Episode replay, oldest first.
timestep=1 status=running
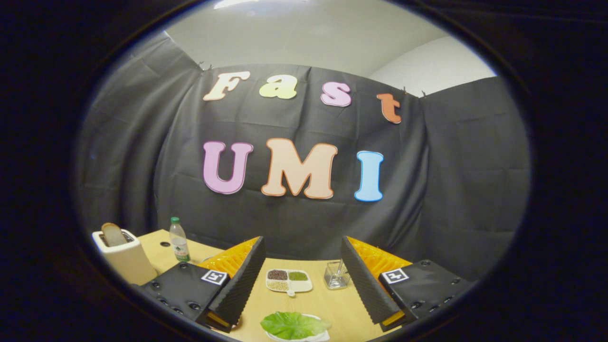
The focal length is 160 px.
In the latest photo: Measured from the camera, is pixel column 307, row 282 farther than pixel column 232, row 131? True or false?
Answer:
false
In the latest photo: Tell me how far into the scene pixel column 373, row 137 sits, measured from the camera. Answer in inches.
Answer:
35
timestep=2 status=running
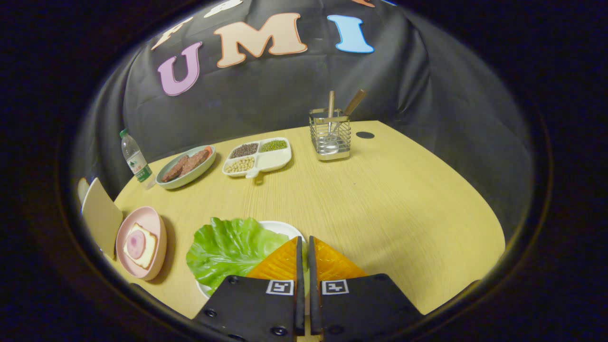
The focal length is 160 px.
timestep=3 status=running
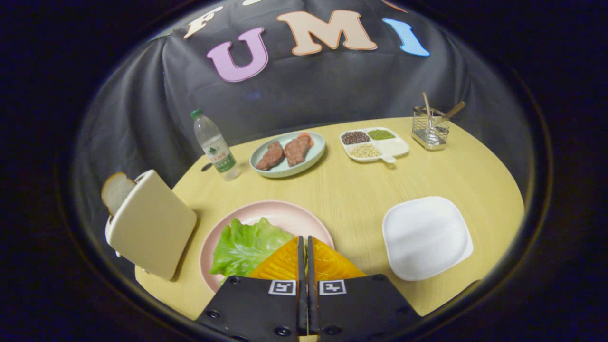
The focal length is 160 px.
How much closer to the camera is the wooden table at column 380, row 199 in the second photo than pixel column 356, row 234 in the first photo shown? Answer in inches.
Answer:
22
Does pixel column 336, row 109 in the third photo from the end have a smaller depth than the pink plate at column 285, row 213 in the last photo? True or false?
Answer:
false
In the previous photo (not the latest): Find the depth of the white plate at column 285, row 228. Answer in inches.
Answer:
8
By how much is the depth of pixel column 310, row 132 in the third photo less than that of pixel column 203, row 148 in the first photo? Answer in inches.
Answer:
11
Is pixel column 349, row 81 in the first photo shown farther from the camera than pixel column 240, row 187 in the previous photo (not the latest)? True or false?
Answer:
true
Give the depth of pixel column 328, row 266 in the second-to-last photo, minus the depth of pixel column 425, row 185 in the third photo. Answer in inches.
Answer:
-6
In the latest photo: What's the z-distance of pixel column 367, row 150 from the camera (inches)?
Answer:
14
